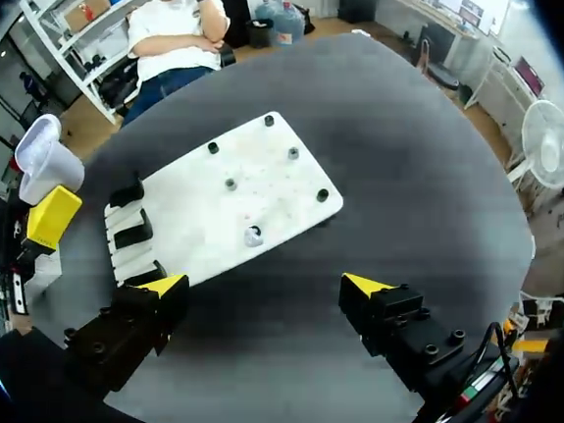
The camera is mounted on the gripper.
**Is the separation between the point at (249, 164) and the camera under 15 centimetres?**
no

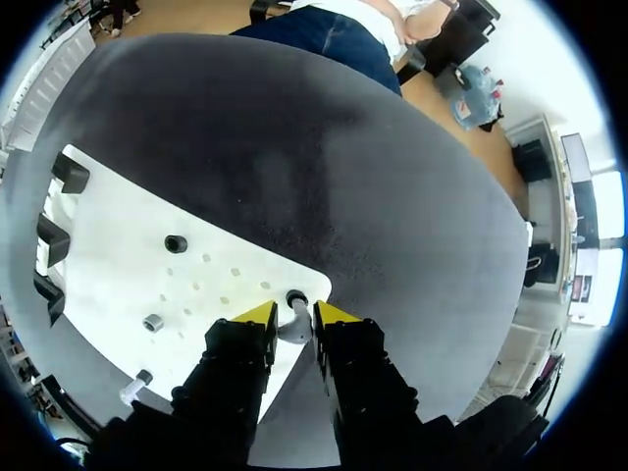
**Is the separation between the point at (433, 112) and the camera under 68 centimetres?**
no

